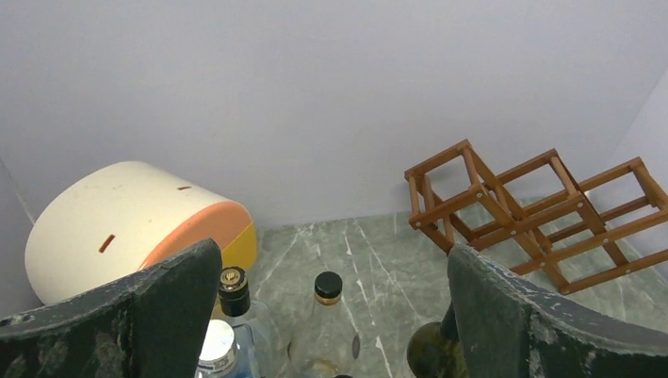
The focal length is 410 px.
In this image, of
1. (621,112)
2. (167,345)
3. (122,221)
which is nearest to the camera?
(167,345)

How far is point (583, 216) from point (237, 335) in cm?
54.9

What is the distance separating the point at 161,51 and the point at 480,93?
0.531 meters

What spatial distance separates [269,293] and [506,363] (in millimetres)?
643

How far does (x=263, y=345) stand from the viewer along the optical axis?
1.504ft

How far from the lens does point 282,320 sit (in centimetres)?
66.3

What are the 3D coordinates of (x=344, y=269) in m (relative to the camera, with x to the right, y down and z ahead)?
(0.020, 0.148, 0.750)

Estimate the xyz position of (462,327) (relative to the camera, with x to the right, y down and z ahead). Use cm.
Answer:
(4.0, 4.4, 12.5)

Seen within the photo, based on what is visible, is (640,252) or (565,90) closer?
(565,90)

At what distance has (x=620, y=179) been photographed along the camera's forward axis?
91.1 cm

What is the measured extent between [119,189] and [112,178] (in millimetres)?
28

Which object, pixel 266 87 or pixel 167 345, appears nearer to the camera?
pixel 167 345

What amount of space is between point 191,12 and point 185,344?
1.787ft

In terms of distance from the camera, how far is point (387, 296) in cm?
70.9

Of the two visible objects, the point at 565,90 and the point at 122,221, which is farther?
the point at 565,90

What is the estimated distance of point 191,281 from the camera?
0.120 metres

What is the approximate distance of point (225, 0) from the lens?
0.556m

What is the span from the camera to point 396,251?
2.602 feet

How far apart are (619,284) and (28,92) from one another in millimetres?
1047

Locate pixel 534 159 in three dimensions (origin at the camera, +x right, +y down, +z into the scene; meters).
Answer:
(0.349, -0.051, 0.692)

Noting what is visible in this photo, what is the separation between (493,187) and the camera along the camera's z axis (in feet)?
2.346

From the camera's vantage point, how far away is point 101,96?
23.69 inches

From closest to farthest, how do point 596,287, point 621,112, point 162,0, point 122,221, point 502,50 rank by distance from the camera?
1. point 122,221
2. point 162,0
3. point 502,50
4. point 596,287
5. point 621,112
